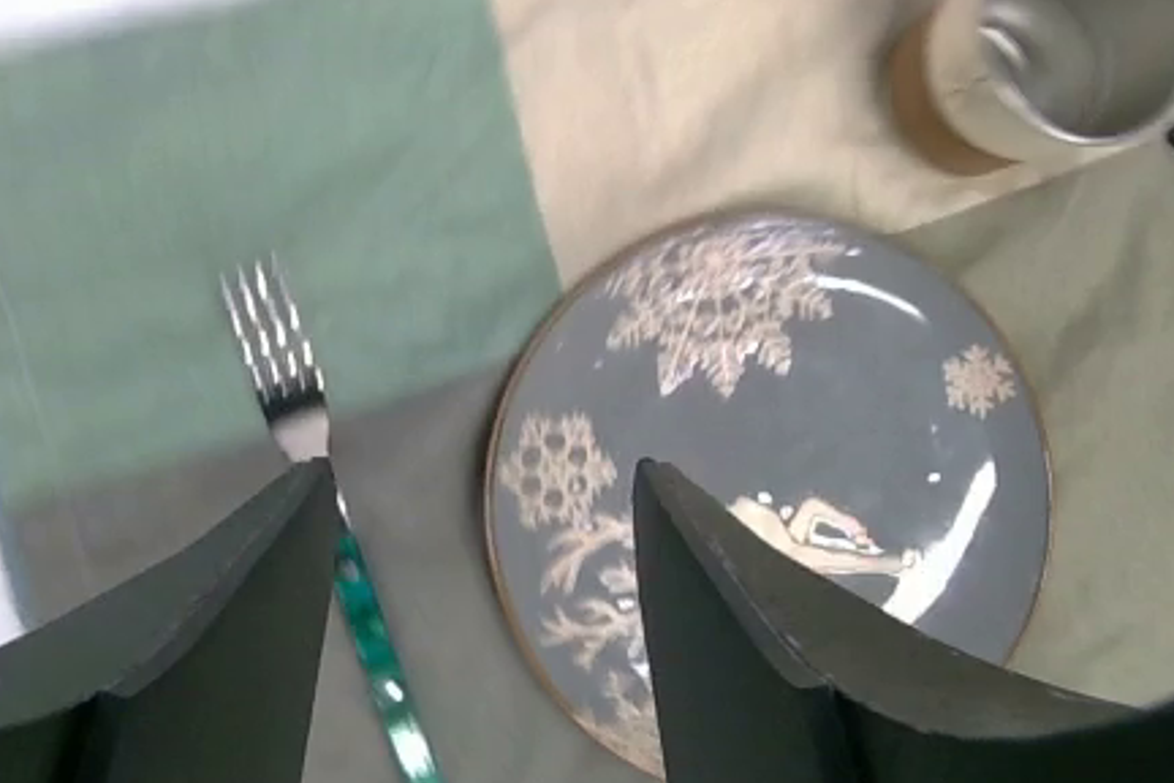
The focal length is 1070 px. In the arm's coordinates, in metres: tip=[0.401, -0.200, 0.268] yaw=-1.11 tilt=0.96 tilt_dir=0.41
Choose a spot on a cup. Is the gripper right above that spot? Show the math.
Cup: pixel (1058, 55)
Going straight down, the gripper lands at: (443, 457)
Gap right in the image ≈ 0.235 m
Gap up in the image ≈ 0.154 m
Image right, in the arm's axes = (cos(yaw), sin(yaw)) = (cos(-1.11), sin(-1.11)) = (0.445, -0.896)
Image up, in the arm's axes = (-sin(yaw), cos(yaw)) = (0.896, 0.445)
Move = gap right × image right + gap up × image up = 0.235 × (0.445, -0.896) + 0.154 × (0.896, 0.445) = (0.243, -0.142) m
Target = tip + move = (0.401, -0.200) + (0.243, -0.142) = (0.644, -0.342) m
Distance to move = √(0.243² + (-0.142)²) = 0.281 m
Lined up (within 0.02 m)? 0.281 ≥ 0.02, so no
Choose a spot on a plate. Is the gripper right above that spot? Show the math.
Plate: pixel (778, 354)
Going straight down, the gripper lands at: (443, 457)
Gap right in the image ≈ 0.126 m
Gap up in the image ≈ 0.039 m
Image right, in the arm's axes = (cos(yaw), sin(yaw)) = (cos(-1.11), sin(-1.11)) = (0.445, -0.896)
Image up, in the arm's axes = (-sin(yaw), cos(yaw)) = (0.896, 0.445)
Move = gap right × image right + gap up × image up = 0.126 × (0.445, -0.896) + 0.039 × (0.896, 0.445) = (0.091, -0.096) m
Target = tip + move = (0.401, -0.200) + (0.091, -0.096) = (0.492, -0.296) m
Distance to move = √(0.091² + (-0.096)²) = 0.132 m
Lined up (within 0.02 m)? 0.132 ≥ 0.02, so no
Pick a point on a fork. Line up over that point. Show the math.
Fork: pixel (259, 303)
Going straight down, the gripper lands at: (443, 457)
Gap right in the image ≈ -0.067 m
Gap up in the image ≈ 0.056 m
Image right, in the arm's axes = (cos(yaw), sin(yaw)) = (cos(-1.11), sin(-1.11)) = (0.445, -0.896)
Image up, in the arm's axes = (-sin(yaw), cos(yaw)) = (0.896, 0.445)
Move = gap right × image right + gap up × image up = -0.067 × (0.445, -0.896) + 0.056 × (0.896, 0.445) = (0.020, 0.085) m
Target = tip + move = (0.401, -0.200) + (0.020, 0.085) = (0.421, -0.115) m
Distance to move = √(0.020² + 0.085²) = 0.087 m
Lined up before moving (within 0.02 m)? 0.087 ≥ 0.02, so no
